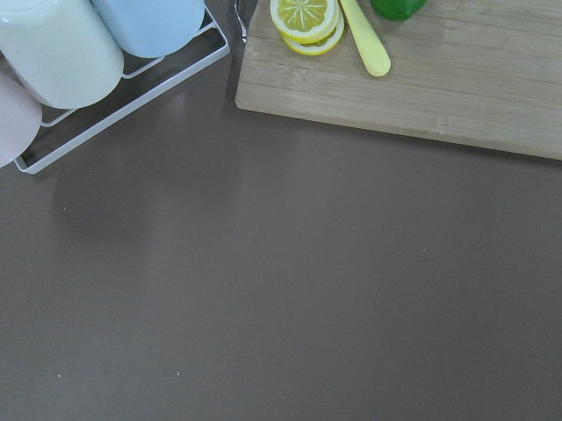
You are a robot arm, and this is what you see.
camera to the rack @ (133, 113) distance pls
Tell me briefly.
Around 393 millimeters.

What's the camera's distance to pixel (556, 27)? Tell me briefly.
Maybe 368 millimeters.

What's the straight distance from pixel (556, 27) over to the rack @ (133, 113)? Tell me briefly.
Looks like 399 millimeters.

what depth is pixel (418, 222) at
Answer in a sentence.
It's 374 millimeters away.

what is distance of pixel (168, 142) to the camera
Tell me briefly.
About 389 millimeters from the camera.

